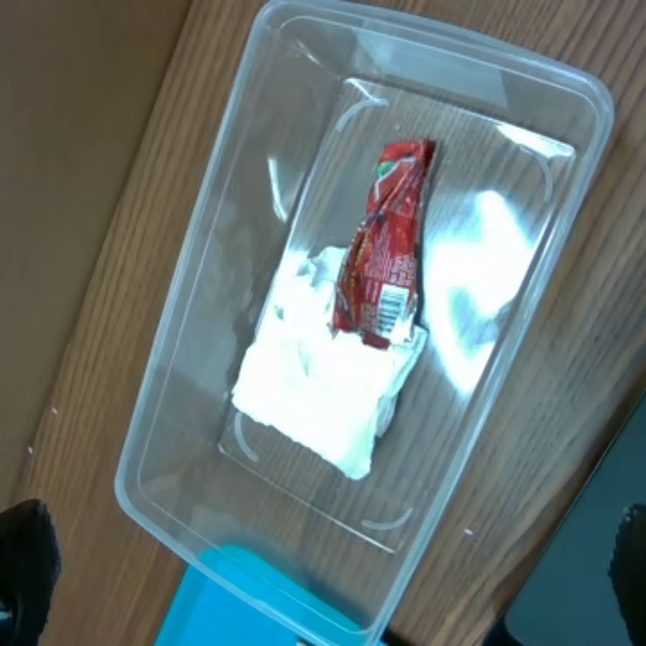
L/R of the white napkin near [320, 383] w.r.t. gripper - left
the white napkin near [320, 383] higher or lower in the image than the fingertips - higher
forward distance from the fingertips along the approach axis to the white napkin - 27.7 cm
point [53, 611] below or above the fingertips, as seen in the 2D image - below
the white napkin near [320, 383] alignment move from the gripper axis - left by 1.0 cm / down by 13.5 cm
